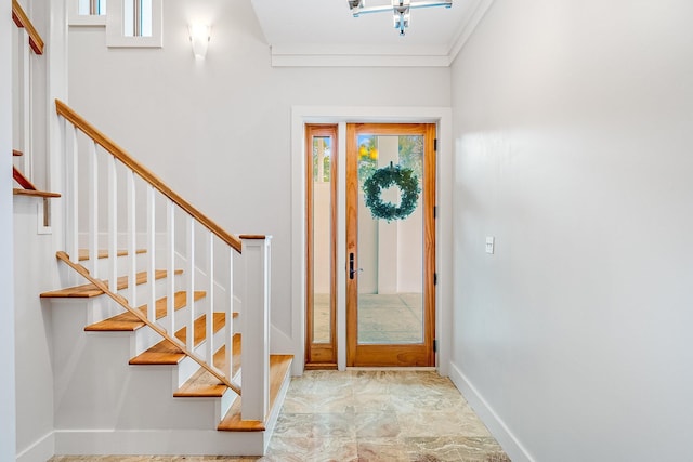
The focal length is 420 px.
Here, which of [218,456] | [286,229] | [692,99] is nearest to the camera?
[692,99]

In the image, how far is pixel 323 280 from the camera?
12.1 feet

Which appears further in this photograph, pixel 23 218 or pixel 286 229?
pixel 286 229

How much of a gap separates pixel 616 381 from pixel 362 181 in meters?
2.57

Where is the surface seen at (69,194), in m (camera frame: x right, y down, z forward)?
(-1.62, -0.21, 2.44)

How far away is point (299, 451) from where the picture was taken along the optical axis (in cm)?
233

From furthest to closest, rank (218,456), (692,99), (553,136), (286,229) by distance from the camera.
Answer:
(286,229) > (218,456) > (553,136) > (692,99)

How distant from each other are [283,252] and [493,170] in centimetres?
180

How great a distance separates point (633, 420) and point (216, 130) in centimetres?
330

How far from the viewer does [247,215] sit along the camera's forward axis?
3512mm

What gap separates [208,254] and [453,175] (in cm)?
207

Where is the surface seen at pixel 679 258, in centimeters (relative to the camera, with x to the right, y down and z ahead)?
(93, 8, 116)

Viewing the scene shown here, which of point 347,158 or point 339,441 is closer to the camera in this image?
point 339,441

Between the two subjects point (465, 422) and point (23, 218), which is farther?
point (465, 422)

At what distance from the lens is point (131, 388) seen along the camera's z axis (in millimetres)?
2301

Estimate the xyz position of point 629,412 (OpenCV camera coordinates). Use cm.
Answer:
(92, 59, 136)

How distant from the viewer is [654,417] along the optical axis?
1246mm

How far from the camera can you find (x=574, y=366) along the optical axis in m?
1.68

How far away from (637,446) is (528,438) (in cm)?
82

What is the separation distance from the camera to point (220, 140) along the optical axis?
3514 millimetres

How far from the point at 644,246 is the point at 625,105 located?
47cm

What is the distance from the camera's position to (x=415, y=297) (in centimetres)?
371

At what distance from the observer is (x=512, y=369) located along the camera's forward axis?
88.8 inches
